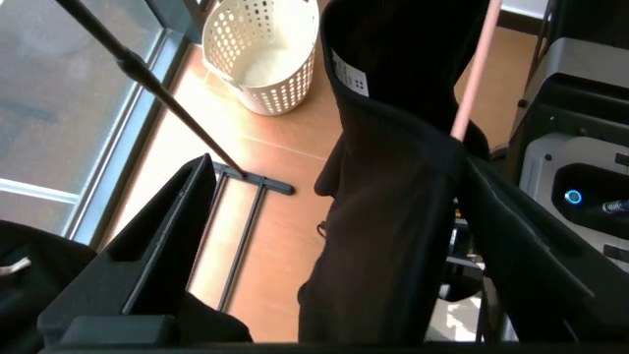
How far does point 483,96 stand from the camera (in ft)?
4.33

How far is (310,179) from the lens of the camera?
1.26 metres

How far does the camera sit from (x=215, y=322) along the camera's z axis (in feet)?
1.88

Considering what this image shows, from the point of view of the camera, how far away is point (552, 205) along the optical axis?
351 mm

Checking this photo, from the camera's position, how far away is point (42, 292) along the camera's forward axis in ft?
1.17

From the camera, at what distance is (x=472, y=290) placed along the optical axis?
894 mm

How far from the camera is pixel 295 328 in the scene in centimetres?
113.5

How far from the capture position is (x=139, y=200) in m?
1.27

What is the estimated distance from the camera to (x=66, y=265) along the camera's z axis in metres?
0.41
